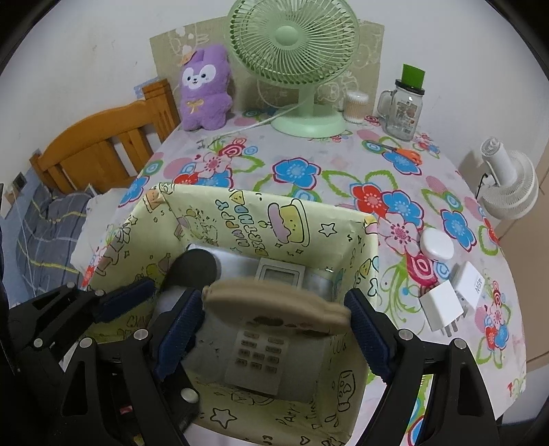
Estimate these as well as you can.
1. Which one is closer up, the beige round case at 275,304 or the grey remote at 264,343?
The beige round case sits closer.
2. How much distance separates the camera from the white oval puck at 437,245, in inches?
About 8.3in.
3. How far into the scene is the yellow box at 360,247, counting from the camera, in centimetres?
The depth is 13.9cm.
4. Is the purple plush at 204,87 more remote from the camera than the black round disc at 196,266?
yes
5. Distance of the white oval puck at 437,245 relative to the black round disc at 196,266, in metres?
Roughly 0.290m.
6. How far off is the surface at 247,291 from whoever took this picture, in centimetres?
11.0cm.
